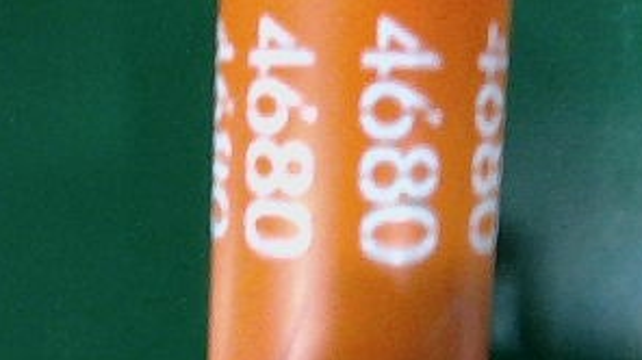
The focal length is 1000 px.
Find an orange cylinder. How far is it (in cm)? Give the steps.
Location: (365, 11)
Edge pixels: (213, 165), (499, 178)
Span in pixels = sqrt((499 - 213)^2 + (178 - 165)^2) = 286 px
Real span: about 4.4 cm
Depth = focal length * real span / span in pixels = 1000 * 4.4 / 286 = 15.4 cm
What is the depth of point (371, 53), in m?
0.141
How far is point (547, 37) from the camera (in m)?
0.181
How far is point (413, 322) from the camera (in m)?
0.147
